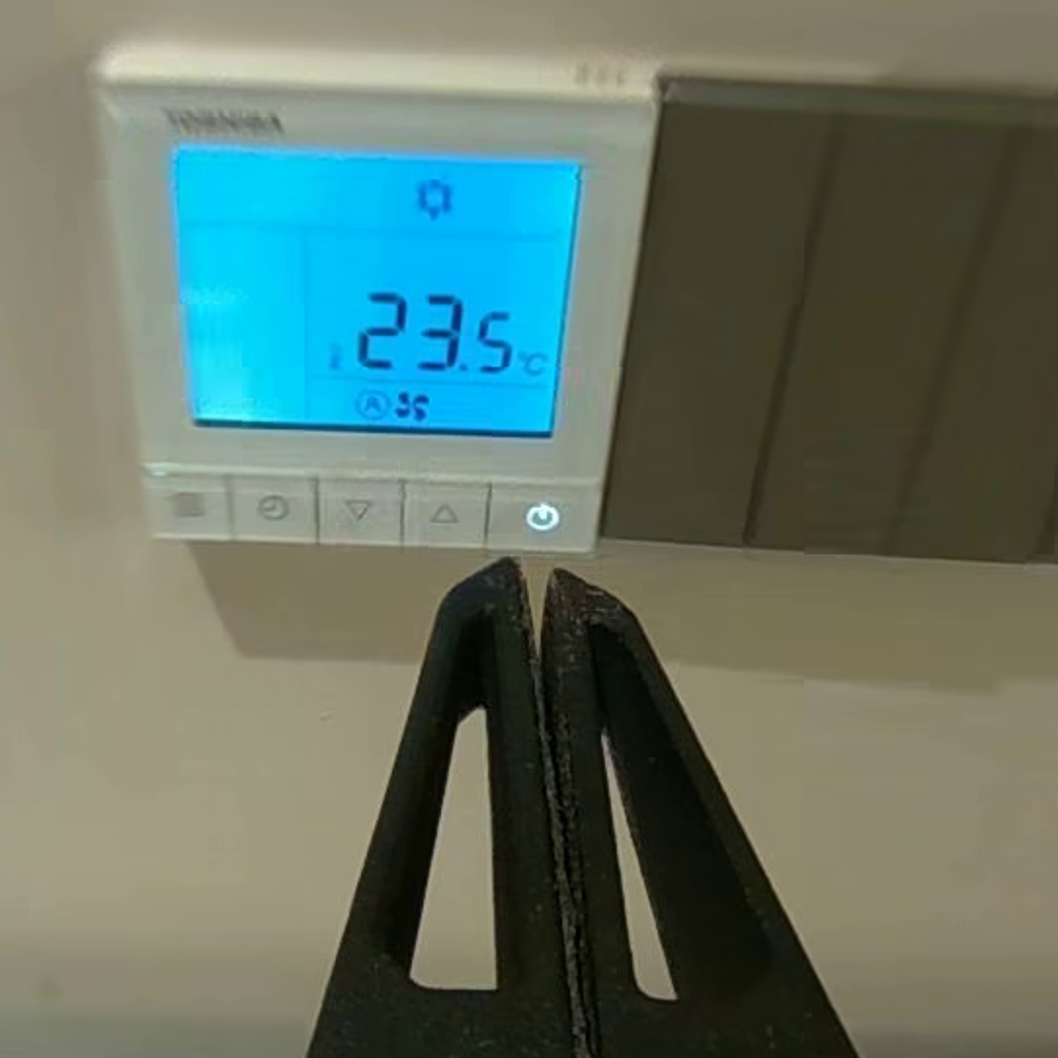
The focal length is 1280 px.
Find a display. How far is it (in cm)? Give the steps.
Location: (373, 264)
Edges: (180, 284), (567, 300)
Apparent size = sqrt((567 - 180)**2 + (300 - 284)**2) = 387 px
Real size ~ 6.5 cm
Depth = focal length * real size / apparent size = 1280 * 6.5 / 387 = 21.5 cm
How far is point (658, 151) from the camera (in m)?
0.202
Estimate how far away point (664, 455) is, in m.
0.236
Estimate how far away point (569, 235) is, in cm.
20.7
